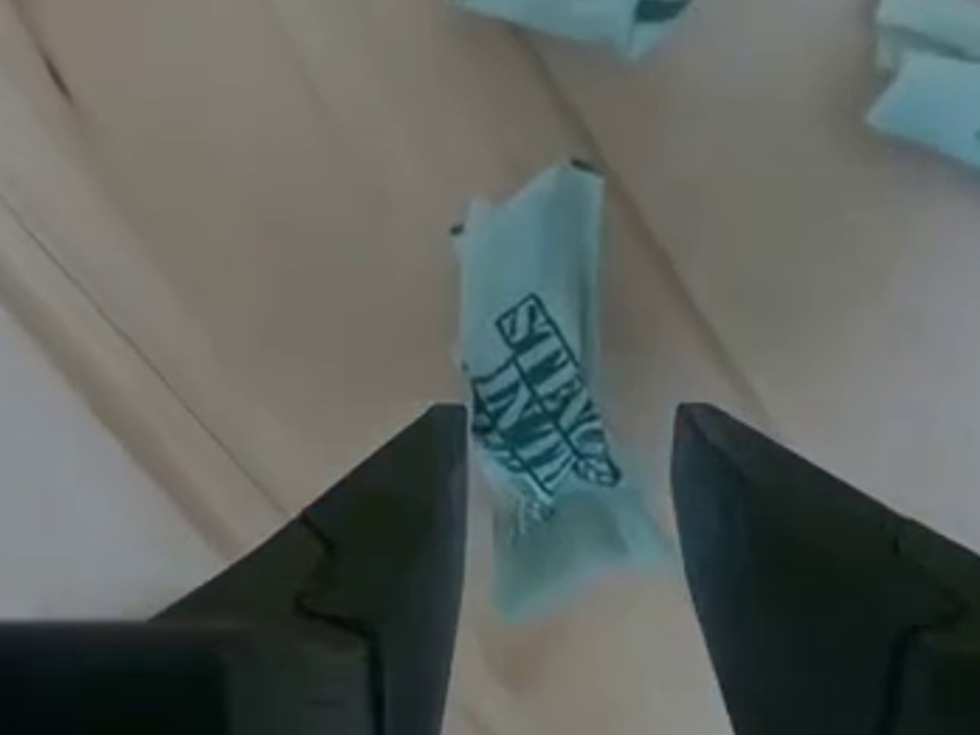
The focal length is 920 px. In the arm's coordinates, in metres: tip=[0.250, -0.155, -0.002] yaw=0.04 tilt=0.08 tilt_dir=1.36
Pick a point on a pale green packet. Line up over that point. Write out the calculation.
Pale green packet: at (578, 530)
Going straight down, the gripper lands at: (570, 435)
Offset right in the image ≈ 0.001 m
Offset up in the image ≈ -0.014 m
Image right, in the arm's axes = (cos(yaw), sin(yaw)) = (cos(0.04), sin(0.04)) = (0.999, 0.040)
Image up, in the arm's axes = (-sin(yaw), cos(yaw)) = (-0.040, 0.999)
Move = offset right · image right + offset up · image up = 0.001 · (0.999, 0.040) + (-0.014) · (-0.040, 0.999) = (0.002, -0.014) m
Goal = tip + move = (0.250, -0.155) + (0.002, -0.014) = (0.252, -0.169) m
Distance to move = √(0.002² + (-0.014)²) = 0.014 m
Already lined up (within 0.02 m)? 0.014 < 0.02, so yes
